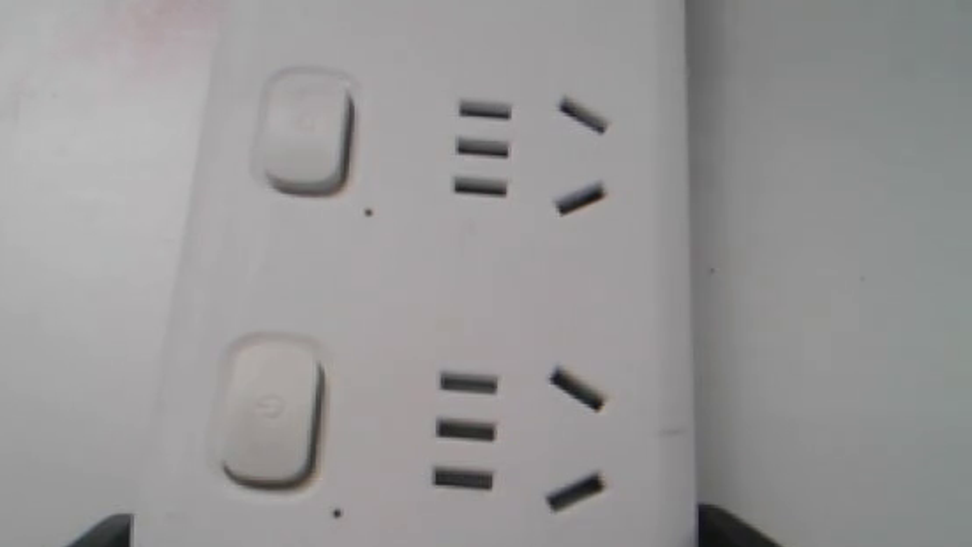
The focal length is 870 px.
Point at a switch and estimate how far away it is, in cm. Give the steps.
Pixel: (307, 115)
Endpoints: (262, 129), (350, 137)
Apparent span = sqrt((350 - 262)^2 + (137 - 129)^2) = 88 px
Physical span: about 1.1 cm
Depth = focal length * physical span / apparent span = 870 * 1.1 / 88 = 10.9 cm
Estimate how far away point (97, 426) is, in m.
0.14
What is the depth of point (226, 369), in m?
0.10
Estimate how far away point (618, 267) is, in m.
0.11
